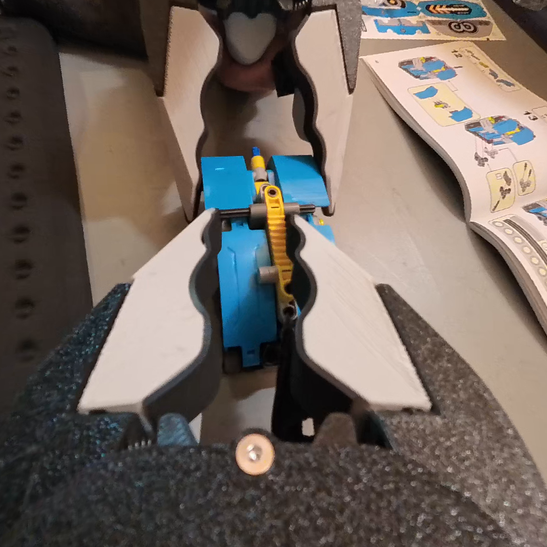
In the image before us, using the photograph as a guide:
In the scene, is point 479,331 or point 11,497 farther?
point 479,331

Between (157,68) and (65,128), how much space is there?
0.360ft

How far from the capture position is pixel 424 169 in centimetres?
25.5

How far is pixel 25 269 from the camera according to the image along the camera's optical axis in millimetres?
163

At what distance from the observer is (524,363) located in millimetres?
212

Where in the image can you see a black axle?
(304, 209)

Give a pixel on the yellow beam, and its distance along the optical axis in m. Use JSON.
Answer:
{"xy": [276, 248], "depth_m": 0.144}

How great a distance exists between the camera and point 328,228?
0.164m

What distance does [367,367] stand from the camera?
72mm

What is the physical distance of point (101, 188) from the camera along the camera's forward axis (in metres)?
0.206

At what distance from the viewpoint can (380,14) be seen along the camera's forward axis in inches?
12.44

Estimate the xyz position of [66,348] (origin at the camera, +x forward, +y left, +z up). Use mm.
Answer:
(73, 48, -17)

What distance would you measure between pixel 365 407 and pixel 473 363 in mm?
178

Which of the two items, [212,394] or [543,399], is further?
[543,399]

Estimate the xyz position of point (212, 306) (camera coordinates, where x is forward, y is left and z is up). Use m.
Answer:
(0.183, 0.035, -0.018)

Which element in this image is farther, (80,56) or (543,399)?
(80,56)

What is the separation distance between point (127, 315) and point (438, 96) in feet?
1.015

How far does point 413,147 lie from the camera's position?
0.856ft

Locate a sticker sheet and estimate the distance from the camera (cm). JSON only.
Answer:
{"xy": [426, 9], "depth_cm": 33.0}

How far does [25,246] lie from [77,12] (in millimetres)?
182
